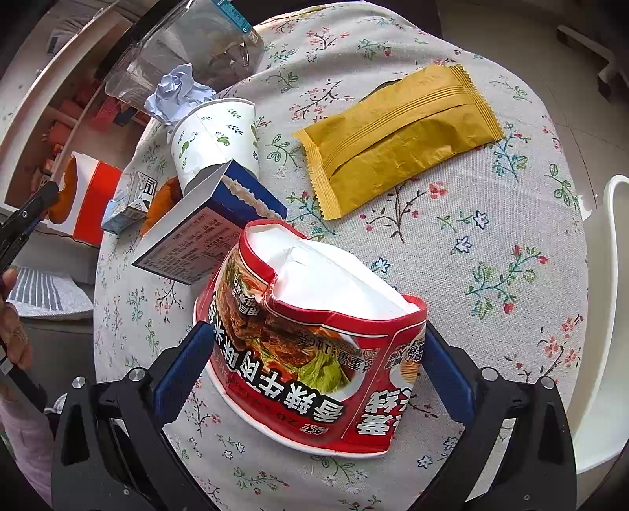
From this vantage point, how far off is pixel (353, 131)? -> Around 121 millimeters.
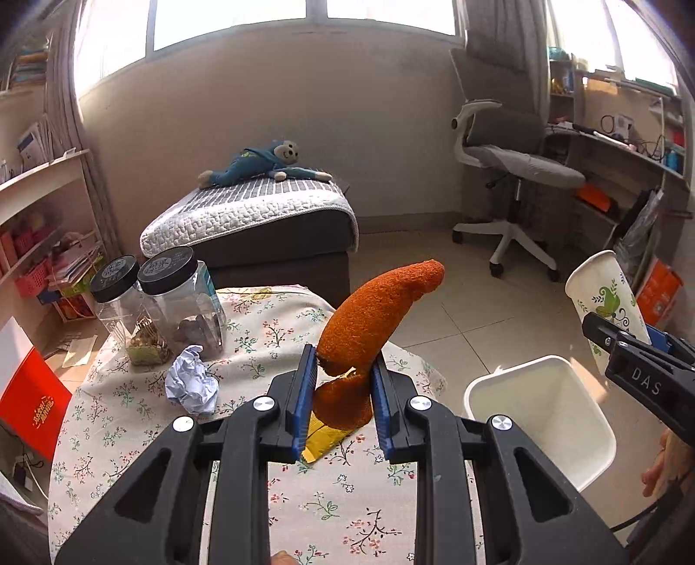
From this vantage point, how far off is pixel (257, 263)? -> Around 625 millimeters.
